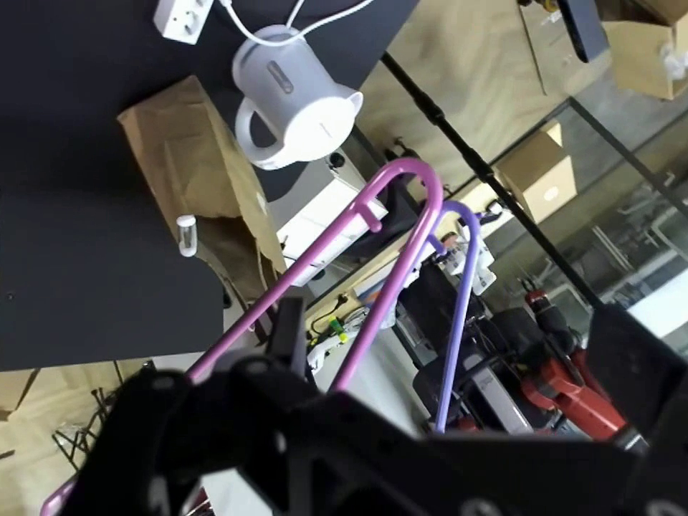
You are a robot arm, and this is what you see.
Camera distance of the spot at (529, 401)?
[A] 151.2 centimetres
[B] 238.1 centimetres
B
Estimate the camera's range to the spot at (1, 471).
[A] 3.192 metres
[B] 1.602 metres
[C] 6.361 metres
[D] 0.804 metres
A
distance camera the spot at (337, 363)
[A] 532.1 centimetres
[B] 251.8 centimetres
B
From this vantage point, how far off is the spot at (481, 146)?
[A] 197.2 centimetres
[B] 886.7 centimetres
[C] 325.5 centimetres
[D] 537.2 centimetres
C
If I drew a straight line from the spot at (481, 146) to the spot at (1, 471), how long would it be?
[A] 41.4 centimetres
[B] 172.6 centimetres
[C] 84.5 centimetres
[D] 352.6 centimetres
D
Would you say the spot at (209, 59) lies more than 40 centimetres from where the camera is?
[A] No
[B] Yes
B
